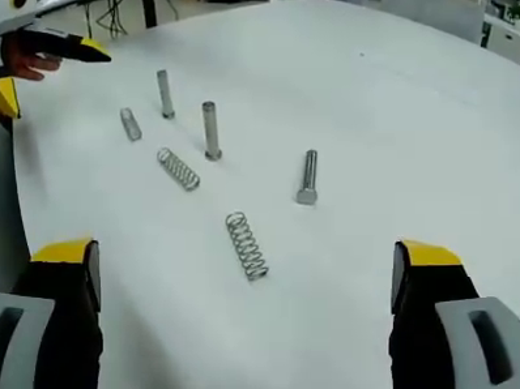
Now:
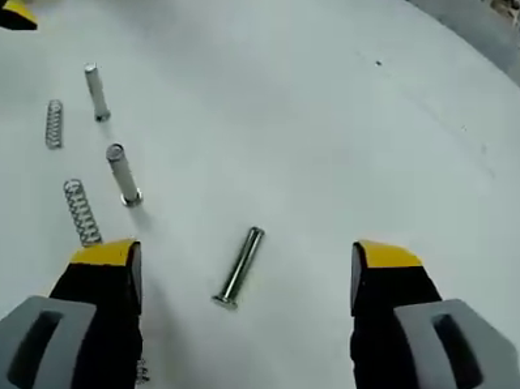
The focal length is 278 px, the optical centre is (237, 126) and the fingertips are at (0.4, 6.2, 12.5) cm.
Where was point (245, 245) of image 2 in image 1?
[307, 160]
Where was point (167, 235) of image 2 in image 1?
[247, 175]
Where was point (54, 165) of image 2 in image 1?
[138, 151]
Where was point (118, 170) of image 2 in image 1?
[210, 121]
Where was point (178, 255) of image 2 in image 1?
[258, 186]
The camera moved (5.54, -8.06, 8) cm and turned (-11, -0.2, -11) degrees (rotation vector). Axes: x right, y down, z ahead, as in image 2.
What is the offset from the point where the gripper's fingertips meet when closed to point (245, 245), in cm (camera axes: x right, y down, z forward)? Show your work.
In image 1: (307, 160)
Lens distortion: small
Without the rotation = (307, 160) rotated by (11, 0.2, 11) degrees = (305, 119)
Shift in y = 119 - 245 = -126 px
Pixels from centre = 119 - 126 = -7 px
Depth = (focal length * move down - pixels from centre * move ahead) / shift = (278 * (-8.06) - (-7) * 8) / (-126) = (-2240.68 - (-56)) / (-126) = -2184.68 / (-126) = 17.3 cm
Right of the camera ~ 0.5 cm
Down from the camera ~ 7.9 cm
Offset = (right, down, depth) - fingertips = (0.5, 7.9, 17.3) - (0.4, 6.2, 12.5) = (0.1, 1.7, 4.8) cm
Would closing now pinch that exact spot? no
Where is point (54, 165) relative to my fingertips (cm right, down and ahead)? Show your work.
In image 1: (138, 151)
Lens distortion: too large to triangulate
Depth by eye ~ 19.6 cm
Right of the camera ~ -15.4 cm
Down from the camera ~ 3.2 cm
Offset = (right, down, depth) - fingertips = (-15.4, 3.2, 19.6) - (0.4, 6.2, 12.5) = (-15.8, -3.0, 7.1) cm
Would closing now pinch that exact spot? no
